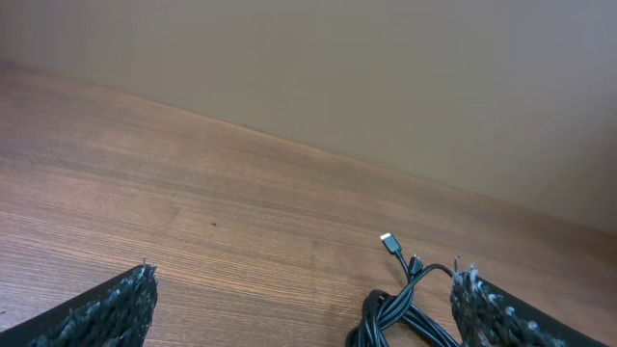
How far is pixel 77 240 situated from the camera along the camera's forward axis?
0.929 feet

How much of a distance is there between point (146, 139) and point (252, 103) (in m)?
0.21

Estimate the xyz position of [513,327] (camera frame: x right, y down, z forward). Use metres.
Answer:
(0.045, 0.034, 0.069)

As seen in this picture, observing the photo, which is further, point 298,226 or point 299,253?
point 298,226

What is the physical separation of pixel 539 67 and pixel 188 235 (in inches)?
26.33

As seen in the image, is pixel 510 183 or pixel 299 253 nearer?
pixel 299 253

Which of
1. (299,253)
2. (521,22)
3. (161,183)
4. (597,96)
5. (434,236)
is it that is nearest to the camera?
(299,253)

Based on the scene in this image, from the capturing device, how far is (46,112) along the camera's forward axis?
0.44 meters

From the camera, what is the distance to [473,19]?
535 millimetres

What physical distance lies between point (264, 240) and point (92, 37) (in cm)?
47.0

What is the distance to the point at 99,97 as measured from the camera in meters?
0.52

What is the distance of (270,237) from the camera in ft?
1.22

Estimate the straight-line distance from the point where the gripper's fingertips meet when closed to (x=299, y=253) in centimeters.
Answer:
27.6

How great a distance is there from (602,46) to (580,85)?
7.0cm

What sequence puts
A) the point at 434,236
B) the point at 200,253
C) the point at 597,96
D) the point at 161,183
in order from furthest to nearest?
the point at 597,96 → the point at 434,236 → the point at 161,183 → the point at 200,253

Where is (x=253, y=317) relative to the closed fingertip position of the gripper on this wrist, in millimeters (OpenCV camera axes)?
(-49, 94, 182)

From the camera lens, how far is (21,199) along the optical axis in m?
0.30

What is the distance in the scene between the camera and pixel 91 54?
0.54 metres

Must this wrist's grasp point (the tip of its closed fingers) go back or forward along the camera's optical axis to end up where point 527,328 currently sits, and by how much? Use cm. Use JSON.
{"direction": "back", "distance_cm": 3.1}

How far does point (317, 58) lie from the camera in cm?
55.7

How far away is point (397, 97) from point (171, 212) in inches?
17.80

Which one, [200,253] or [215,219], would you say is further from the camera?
[215,219]

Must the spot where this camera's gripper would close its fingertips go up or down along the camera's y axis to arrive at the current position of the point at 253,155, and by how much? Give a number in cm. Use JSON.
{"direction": "up", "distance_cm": 6.5}

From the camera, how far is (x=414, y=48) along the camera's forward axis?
55.5cm

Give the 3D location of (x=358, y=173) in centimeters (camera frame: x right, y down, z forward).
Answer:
(9.4, -0.1, 60.3)

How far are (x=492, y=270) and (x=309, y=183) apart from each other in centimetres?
30.9

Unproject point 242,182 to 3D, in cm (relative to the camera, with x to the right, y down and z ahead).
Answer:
(-9.6, 1.2, 45.0)
